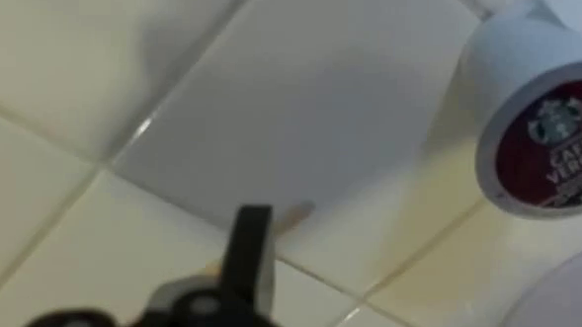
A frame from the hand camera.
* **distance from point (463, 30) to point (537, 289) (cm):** 12
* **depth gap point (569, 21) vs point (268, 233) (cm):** 4
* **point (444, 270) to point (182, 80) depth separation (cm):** 6
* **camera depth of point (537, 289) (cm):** 28
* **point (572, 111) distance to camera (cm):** 17
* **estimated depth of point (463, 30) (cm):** 21
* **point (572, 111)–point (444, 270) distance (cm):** 12
